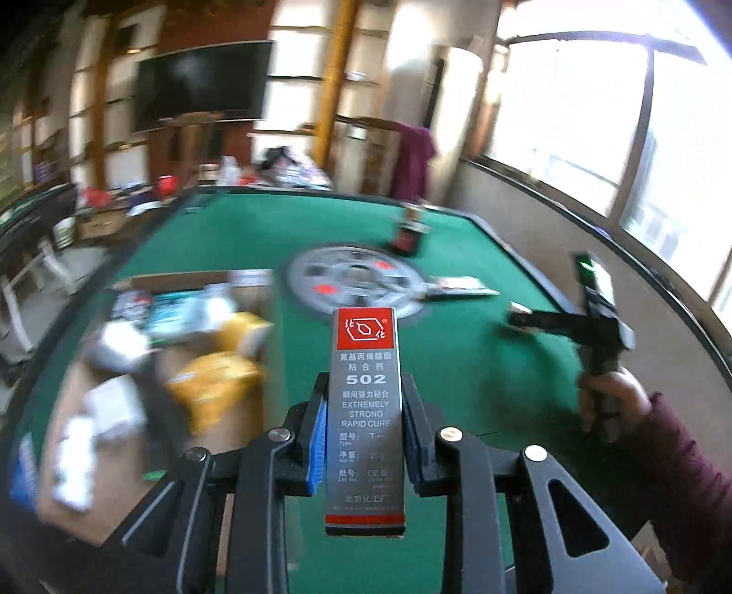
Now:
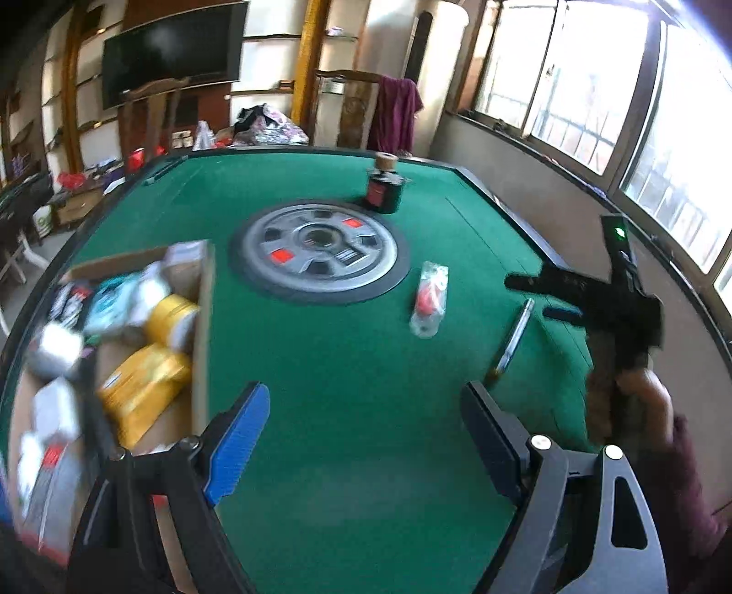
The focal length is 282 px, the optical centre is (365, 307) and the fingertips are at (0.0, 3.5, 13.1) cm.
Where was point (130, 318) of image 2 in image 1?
[198, 327]
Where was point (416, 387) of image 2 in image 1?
[447, 394]
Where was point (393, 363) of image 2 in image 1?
[426, 376]
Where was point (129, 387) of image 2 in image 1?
[199, 384]
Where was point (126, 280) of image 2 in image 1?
[189, 295]
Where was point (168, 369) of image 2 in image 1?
[240, 371]
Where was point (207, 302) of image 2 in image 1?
[280, 320]
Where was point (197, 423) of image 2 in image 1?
[273, 417]
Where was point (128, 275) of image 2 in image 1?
[190, 292]
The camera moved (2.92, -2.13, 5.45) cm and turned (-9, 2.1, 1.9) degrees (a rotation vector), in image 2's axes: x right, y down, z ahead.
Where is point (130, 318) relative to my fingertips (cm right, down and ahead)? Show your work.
Same point in image 1: (198, 327)
Lens distortion: too large to triangulate
Depth by eye ≈ 17.2 cm
Right of the camera ≈ -19.3 cm
Down from the camera ≈ 0.9 cm
From the fingertips = (right, down, depth) − fingertips = (-19.3, 0.9, 17.2) − (0.0, 3.5, 13.1) = (-19.3, -2.6, 4.1) cm
Would closing now pinch that exact spot? no
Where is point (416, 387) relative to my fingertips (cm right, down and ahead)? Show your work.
Same point in image 1: (447, 394)
Lens distortion: too large to triangulate
Depth by eye ≈ 22.3 cm
Right of the camera ≈ 4.2 cm
Down from the camera ≈ 6.6 cm
From the fingertips = (right, down, depth) − fingertips = (4.2, 6.6, 22.3) − (0.0, 3.5, 13.1) = (4.2, 3.1, 9.2) cm
Would closing now pinch that exact spot? no
